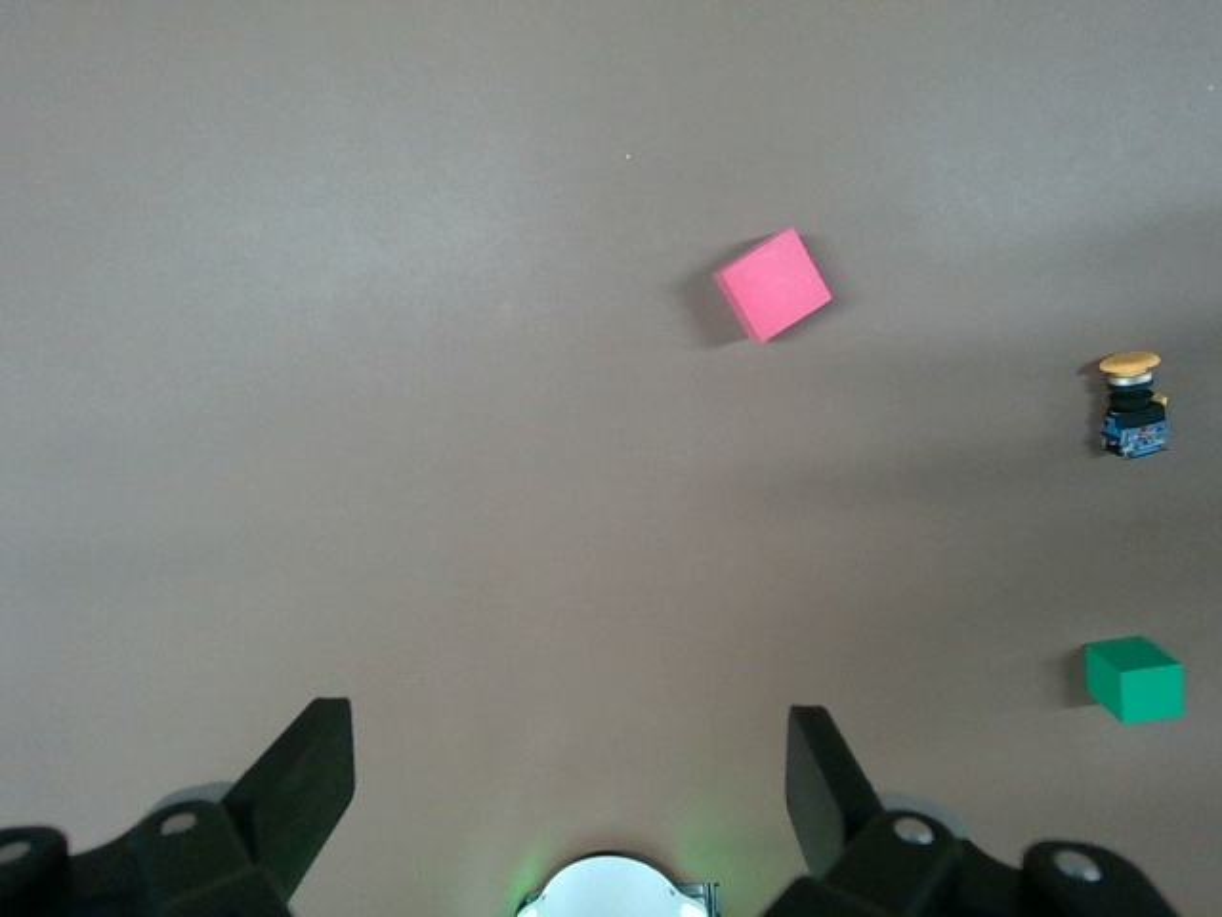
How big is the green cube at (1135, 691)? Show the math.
True span ≈ 6.9 cm
Edges: (1130, 639), (1139, 720)
Span in the image = √((1139 - 1130)² + (720 - 639)²) = 81 px
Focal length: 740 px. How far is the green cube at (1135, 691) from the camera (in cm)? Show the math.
Distance from the camera = focal length × true span / span in the image = 740 × 6.9 / 81 = 63.0 cm
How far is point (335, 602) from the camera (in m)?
0.665
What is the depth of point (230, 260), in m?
0.597
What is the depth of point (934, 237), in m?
0.576
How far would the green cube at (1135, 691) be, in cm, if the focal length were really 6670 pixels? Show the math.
Distance from the camera = focal length × true span / span in the image = 6670 × 6.9 / 81 = 568.2 cm
